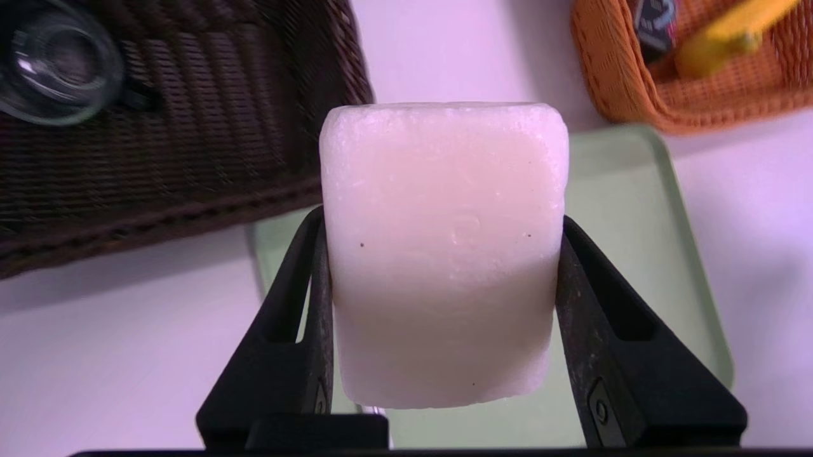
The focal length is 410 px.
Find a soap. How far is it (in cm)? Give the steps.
Position in the image: (445, 254)
Endpoints: (443, 102), (447, 406)
Size in pixels = √((447 - 443)² + (406 - 102)²) = 304 px
Real size ≈ 8.8 cm
Depth = focal length × real size / size in pixels = 410 × 8.8 / 304 = 11.9 cm
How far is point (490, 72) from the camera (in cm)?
38.0
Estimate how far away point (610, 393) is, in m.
0.082
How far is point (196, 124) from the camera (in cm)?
31.1
